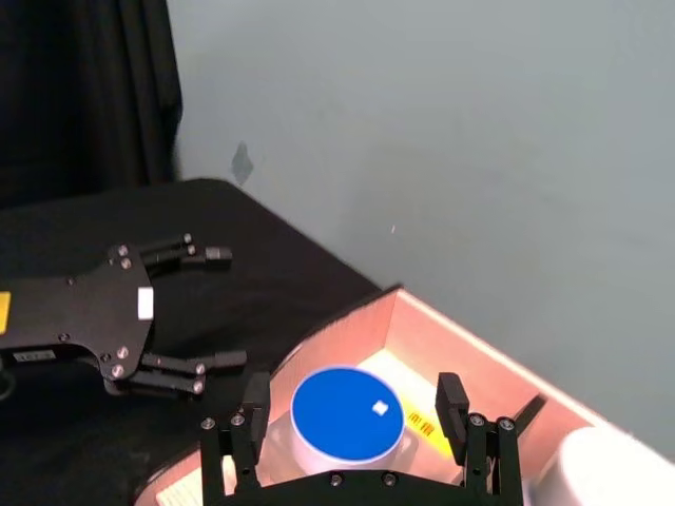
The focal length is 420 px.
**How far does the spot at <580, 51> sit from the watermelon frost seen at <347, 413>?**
0.312m

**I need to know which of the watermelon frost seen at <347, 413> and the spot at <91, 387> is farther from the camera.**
the spot at <91, 387>

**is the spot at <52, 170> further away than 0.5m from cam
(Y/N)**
Y

